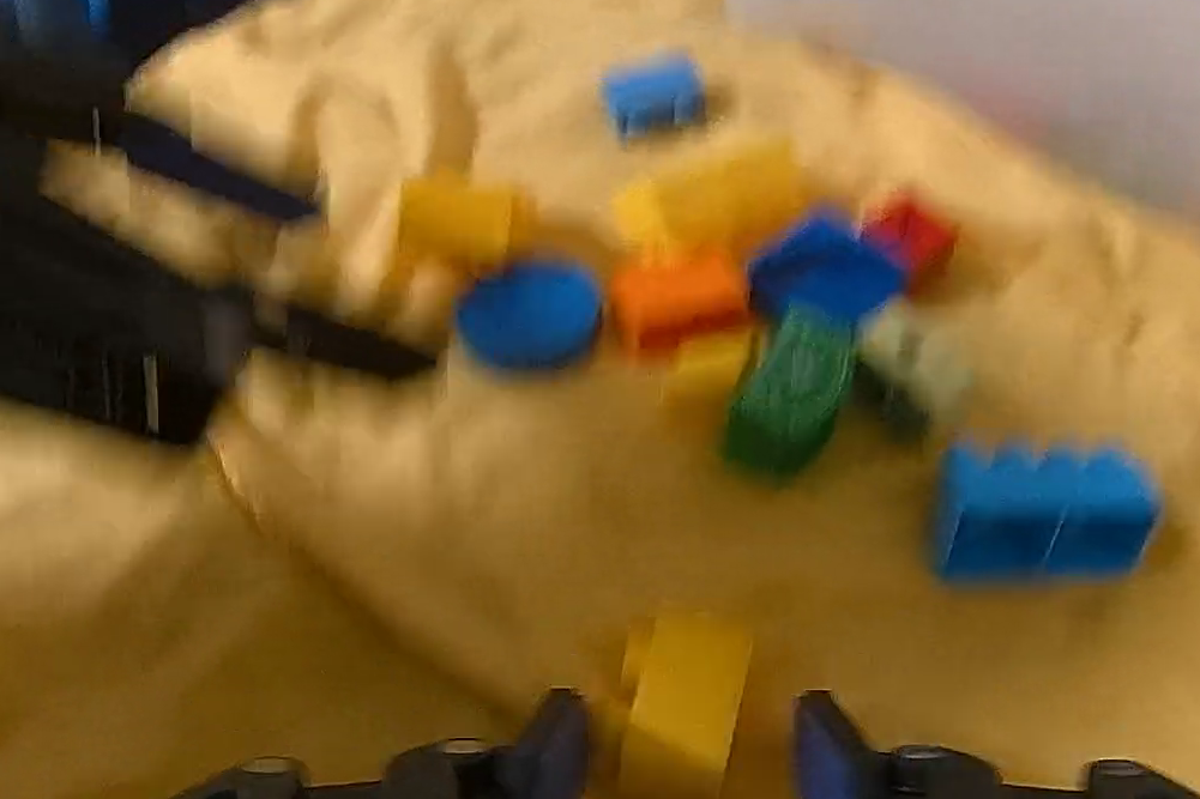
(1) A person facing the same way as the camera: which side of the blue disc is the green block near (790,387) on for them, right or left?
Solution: right
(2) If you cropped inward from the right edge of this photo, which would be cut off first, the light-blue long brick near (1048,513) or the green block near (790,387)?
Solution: the light-blue long brick
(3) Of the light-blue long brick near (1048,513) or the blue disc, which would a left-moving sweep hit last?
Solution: the blue disc
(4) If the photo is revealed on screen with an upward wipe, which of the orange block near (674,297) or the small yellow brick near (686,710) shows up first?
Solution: the small yellow brick
